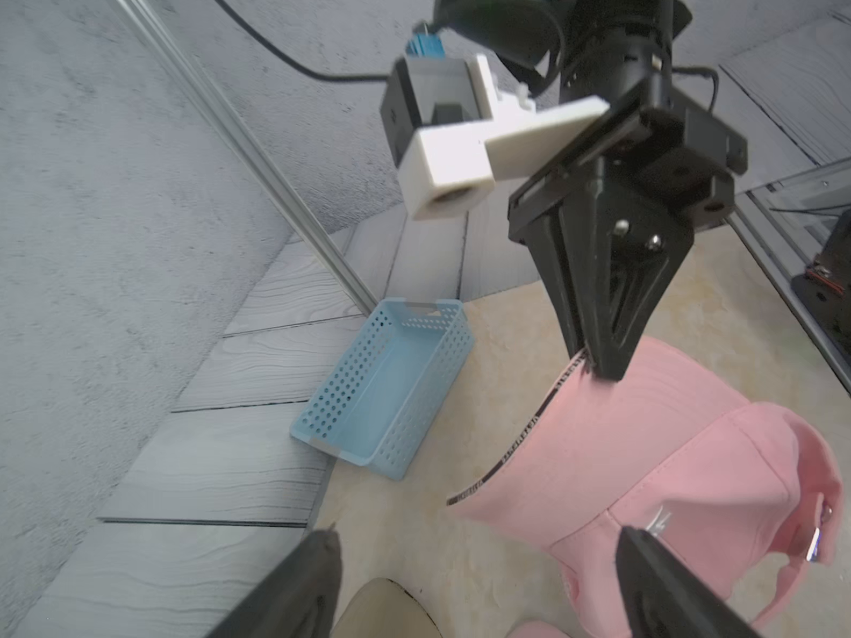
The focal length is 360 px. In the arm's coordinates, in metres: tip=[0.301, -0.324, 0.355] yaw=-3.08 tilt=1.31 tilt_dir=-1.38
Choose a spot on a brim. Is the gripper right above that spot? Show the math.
Brim: pixel (652, 406)
Where the gripper would land: below the image
Gap right in the image ≈ 0.065 m
Gap up in the image ≈ 0.071 m
Image right, in the arm's axes = (cos(yaw), sin(yaw)) = (cos(-3.08), sin(-3.08)) = (-0.998, -0.062)
Image up, in the arm's axes = (-sin(yaw), cos(yaw)) = (0.062, -0.998)
Move = gap right × image right + gap up × image up = 0.065 × (-0.998, -0.062) + 0.071 × (0.062, -0.998) = (-0.060, -0.075) m
Target = tip + move = (0.301, -0.324) + (-0.060, -0.075) = (0.241, -0.399) m
Length of the move = √((-0.060)² + (-0.075)²) = 0.096 m
Lined up (within 0.02 m)? 0.096 ≥ 0.02, so no
